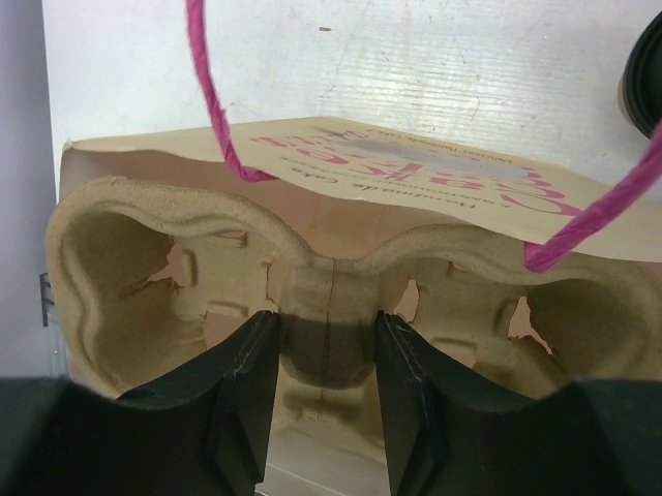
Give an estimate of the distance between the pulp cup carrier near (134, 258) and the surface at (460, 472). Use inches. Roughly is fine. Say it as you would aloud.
six inches

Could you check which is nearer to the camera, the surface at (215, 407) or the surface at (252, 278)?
the surface at (215, 407)

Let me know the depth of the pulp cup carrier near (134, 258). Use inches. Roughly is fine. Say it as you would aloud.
seven inches

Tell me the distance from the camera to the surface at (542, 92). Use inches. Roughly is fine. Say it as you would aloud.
thirteen inches

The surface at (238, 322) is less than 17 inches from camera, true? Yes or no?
yes

